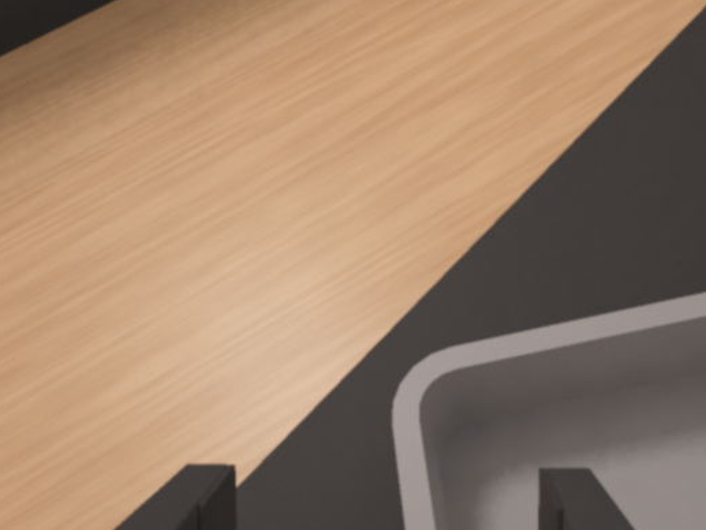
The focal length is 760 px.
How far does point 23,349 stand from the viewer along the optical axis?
292 mm

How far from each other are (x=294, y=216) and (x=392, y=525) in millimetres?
130

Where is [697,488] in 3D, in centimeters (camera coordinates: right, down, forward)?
(9.1, 5.9, 19.5)

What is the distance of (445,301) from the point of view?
0.838ft

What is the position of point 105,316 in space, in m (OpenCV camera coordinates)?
(-0.092, 0.019, 0.292)

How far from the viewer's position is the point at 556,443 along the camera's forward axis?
0.212 m

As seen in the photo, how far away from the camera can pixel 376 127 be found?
31.9 centimetres

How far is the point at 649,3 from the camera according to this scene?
0.325 m

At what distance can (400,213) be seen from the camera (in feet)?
0.939

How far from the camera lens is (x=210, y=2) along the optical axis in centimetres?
41.3

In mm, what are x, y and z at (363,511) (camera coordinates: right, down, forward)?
(3, 70, 218)

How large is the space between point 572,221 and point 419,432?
10.9 cm

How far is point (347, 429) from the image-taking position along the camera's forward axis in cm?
23.6

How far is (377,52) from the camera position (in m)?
0.351
